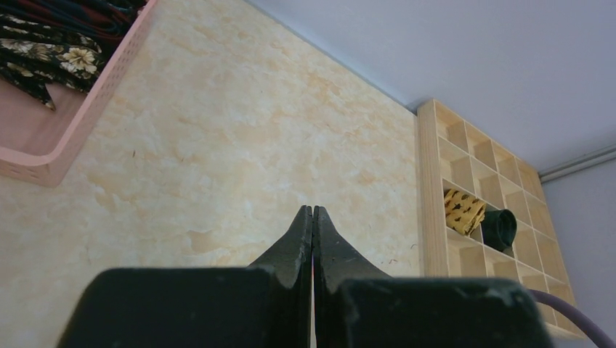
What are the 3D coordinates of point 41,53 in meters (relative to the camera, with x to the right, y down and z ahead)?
(-0.274, -0.122, 0.313)

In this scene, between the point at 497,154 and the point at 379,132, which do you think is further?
the point at 497,154

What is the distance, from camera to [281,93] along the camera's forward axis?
55.0 cm

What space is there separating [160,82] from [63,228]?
223 mm

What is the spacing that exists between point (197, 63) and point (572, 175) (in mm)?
983

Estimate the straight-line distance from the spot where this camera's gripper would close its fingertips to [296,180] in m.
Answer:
0.344

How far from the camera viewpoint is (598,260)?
73.2 cm

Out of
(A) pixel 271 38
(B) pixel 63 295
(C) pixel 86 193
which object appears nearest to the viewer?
(B) pixel 63 295

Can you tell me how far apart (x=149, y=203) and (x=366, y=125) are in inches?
16.97

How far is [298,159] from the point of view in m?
0.509

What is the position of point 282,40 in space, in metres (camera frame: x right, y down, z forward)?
(-0.059, -0.260, 0.609)

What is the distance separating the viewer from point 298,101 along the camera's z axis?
1.852 ft

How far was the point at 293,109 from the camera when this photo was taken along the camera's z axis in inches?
21.64

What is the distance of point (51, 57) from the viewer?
12.39 inches

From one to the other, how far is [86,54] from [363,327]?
41.6 cm

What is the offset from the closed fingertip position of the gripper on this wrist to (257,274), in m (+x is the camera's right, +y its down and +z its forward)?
(-0.006, -0.008, -0.115)

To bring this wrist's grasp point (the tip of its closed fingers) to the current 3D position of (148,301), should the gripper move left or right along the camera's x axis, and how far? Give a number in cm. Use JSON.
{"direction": "left", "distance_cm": 1.7}

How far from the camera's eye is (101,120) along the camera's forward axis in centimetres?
37.2

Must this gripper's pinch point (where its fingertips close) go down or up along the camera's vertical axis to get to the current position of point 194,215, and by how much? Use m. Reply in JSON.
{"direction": "down", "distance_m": 0.032}

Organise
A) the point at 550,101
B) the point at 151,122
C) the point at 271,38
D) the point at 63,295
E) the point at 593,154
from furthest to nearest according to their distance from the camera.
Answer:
the point at 593,154 > the point at 550,101 > the point at 271,38 > the point at 151,122 > the point at 63,295

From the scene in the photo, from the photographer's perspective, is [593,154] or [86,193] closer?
[86,193]

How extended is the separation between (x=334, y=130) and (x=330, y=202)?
148 mm

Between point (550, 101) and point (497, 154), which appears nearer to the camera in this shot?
point (550, 101)

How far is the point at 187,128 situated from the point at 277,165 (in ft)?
0.452

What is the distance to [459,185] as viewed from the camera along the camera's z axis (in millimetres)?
710

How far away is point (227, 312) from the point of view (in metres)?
0.031

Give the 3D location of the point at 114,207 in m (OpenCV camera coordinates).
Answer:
(-0.219, 0.037, 0.343)
